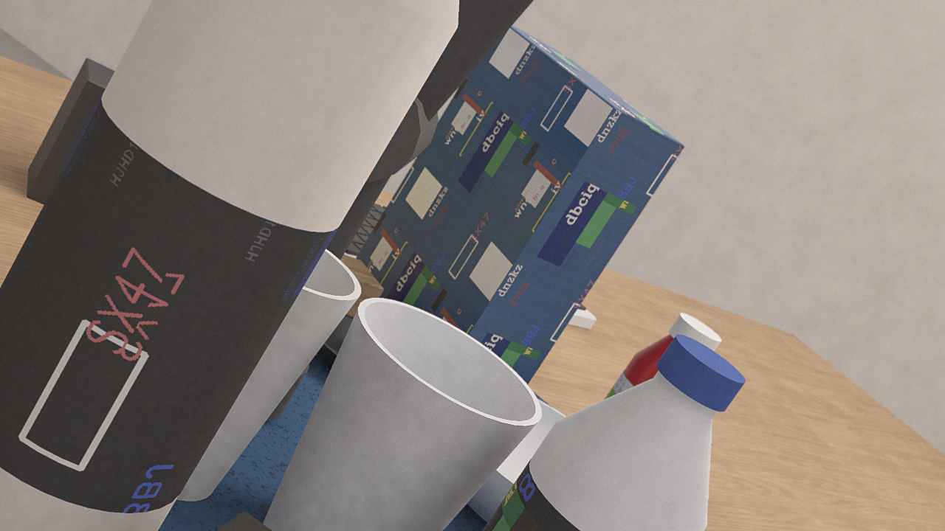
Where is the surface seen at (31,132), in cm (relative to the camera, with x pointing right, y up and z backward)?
(-28.3, 8.6, -82.9)

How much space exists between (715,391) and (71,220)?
0.226 m

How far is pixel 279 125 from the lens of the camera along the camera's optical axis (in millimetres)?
384

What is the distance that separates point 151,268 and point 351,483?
0.156 metres

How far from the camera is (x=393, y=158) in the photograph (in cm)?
58.9

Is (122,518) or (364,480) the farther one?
(364,480)

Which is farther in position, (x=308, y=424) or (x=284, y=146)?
(x=308, y=424)

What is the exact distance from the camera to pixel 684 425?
0.461 m

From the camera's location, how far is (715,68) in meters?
3.134

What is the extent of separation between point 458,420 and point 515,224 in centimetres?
27.7

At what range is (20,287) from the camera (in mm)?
414

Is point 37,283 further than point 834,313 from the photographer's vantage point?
No

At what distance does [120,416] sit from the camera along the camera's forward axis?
411 millimetres

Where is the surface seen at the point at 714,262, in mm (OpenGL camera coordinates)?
(593, 8, -3166)

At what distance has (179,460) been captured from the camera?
0.435 meters

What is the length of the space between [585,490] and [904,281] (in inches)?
108.31

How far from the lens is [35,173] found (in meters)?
0.738
